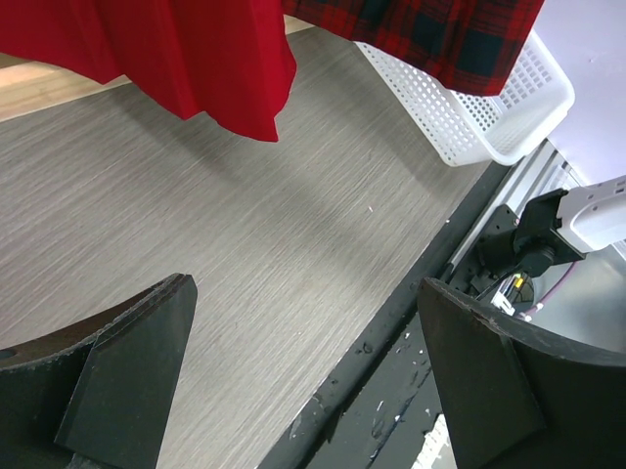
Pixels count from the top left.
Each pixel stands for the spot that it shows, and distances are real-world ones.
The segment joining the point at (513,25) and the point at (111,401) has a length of 451 mm.
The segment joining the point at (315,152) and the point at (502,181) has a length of 347 mm.
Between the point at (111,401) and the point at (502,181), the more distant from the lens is the point at (502,181).
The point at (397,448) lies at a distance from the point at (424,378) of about 89 mm.
